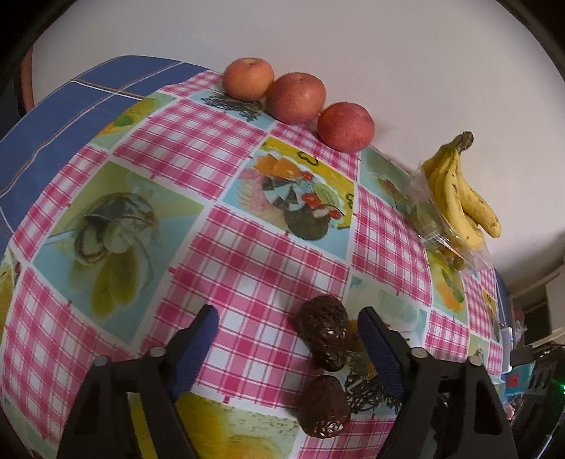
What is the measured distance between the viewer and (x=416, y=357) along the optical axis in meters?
0.063

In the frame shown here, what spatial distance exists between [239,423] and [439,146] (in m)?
0.452

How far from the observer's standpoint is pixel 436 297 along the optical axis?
21.4 cm

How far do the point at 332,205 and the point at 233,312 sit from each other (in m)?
0.137

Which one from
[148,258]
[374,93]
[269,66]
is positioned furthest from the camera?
[374,93]

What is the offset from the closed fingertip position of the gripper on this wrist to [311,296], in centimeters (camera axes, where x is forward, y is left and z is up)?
(3.0, -2.0, -0.2)

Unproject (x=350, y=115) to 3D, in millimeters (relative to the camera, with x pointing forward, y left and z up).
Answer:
(226, -81, 166)

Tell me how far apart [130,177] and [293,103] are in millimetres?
199

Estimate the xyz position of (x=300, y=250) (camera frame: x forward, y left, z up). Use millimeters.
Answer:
(172, -11, -1)

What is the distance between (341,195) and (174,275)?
0.584 ft

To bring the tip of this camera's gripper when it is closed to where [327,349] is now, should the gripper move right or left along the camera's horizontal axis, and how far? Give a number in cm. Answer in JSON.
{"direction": "right", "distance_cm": 2.7}

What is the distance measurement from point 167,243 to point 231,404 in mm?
116

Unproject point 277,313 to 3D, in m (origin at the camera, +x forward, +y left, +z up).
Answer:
(0.146, 0.006, -0.045)

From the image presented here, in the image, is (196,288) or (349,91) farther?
(349,91)

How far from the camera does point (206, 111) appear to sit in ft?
0.673

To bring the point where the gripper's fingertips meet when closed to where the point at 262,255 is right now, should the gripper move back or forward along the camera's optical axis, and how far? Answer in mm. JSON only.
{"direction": "forward", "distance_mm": 28}

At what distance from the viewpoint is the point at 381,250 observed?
0.208 m

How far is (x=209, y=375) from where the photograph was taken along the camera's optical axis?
0.364 feet

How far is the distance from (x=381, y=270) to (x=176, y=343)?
0.185m

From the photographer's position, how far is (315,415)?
100mm

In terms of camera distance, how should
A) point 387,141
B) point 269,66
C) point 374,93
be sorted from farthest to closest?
point 387,141 > point 374,93 > point 269,66

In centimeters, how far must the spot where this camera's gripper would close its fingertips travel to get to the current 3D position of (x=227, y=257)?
5.3

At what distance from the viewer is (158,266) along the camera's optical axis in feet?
0.416

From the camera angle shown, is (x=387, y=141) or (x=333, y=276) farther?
(x=387, y=141)

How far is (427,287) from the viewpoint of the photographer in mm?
214

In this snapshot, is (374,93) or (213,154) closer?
(213,154)

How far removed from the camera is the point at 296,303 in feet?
0.505
